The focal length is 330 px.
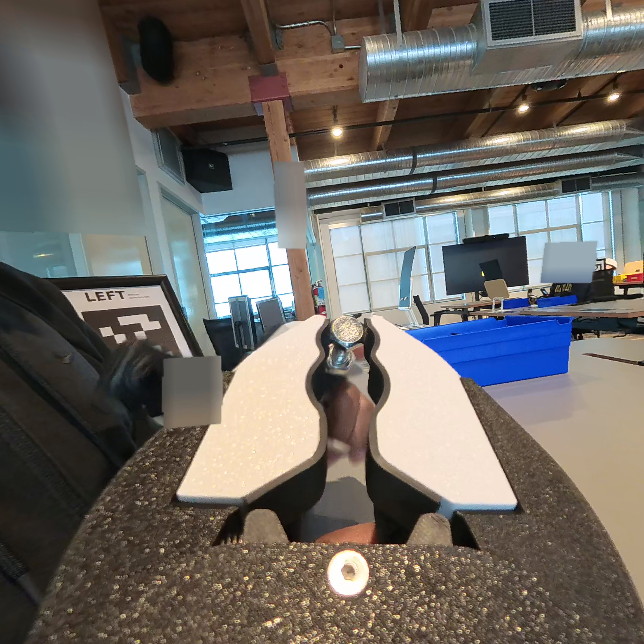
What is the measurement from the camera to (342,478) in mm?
334

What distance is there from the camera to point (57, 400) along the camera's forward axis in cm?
22.2

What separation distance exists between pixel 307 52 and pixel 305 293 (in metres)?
2.120

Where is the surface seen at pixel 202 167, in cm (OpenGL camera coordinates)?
(-139.9, 184.5, -426.6)

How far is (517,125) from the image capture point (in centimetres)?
491.3

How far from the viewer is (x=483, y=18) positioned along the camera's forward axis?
2.302 m

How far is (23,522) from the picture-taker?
165mm

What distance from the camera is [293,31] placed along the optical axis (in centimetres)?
309.6

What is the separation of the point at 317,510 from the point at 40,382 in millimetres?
226

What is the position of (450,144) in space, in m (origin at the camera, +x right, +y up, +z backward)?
(1.845, 2.474, -4.683)

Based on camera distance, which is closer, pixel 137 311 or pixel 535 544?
pixel 535 544

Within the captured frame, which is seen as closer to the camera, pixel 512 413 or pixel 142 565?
pixel 142 565

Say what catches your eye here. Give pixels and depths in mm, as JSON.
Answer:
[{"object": "blue bin", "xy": [503, 349], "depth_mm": 557}, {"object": "grey table", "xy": [636, 436], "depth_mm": 316}, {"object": "bolt", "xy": [344, 340], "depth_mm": 134}]

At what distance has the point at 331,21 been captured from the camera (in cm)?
307.0

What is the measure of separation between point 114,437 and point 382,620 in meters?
0.258

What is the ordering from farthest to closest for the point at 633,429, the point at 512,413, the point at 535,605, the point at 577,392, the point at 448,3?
the point at 448,3
the point at 577,392
the point at 512,413
the point at 633,429
the point at 535,605

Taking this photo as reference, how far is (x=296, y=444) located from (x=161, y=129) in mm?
4353

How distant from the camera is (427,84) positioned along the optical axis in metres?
2.661
